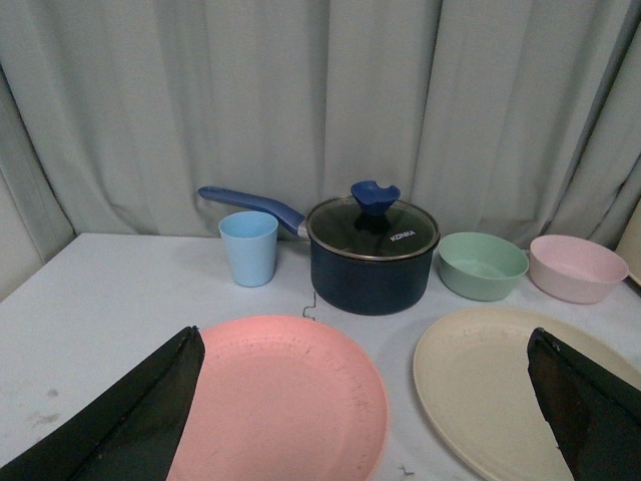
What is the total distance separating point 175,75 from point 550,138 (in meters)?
0.499

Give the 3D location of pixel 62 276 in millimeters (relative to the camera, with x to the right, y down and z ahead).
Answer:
(-366, 42, 562)

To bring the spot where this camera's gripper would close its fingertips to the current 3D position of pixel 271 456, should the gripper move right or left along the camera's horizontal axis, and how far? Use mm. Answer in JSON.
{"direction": "left", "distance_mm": 50}

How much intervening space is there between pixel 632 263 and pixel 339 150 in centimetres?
45.4

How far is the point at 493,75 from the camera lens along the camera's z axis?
0.479 m

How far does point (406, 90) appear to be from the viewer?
0.498 m

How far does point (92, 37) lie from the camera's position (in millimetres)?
479

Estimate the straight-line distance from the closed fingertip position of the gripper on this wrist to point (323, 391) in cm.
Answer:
31.9

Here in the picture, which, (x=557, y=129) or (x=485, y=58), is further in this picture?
(x=557, y=129)

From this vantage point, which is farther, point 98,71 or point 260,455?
point 98,71

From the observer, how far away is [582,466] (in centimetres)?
8.2

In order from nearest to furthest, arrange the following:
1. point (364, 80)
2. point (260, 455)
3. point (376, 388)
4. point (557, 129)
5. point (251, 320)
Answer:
point (260, 455) → point (376, 388) → point (251, 320) → point (364, 80) → point (557, 129)

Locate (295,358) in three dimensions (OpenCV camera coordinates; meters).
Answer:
(-0.026, 0.121, 0.432)

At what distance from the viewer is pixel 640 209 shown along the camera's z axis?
568 mm

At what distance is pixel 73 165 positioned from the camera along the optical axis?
56.8 centimetres

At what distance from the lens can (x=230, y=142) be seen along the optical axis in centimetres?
53.8

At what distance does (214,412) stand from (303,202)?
0.319 meters

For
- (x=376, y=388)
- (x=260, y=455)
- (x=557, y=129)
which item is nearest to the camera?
(x=260, y=455)

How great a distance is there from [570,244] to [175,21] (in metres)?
0.621

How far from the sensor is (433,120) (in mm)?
512

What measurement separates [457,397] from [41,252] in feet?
1.958

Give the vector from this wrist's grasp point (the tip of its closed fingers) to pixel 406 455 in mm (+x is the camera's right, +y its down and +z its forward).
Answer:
(66, 160, 242)

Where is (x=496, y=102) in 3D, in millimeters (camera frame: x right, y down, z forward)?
(220, -180, 497)

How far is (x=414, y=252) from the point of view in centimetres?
46.5

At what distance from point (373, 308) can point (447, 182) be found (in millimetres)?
214

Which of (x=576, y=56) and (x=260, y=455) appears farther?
(x=576, y=56)

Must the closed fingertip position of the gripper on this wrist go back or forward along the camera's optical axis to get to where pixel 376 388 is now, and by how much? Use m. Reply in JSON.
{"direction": "forward", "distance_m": 0.269}
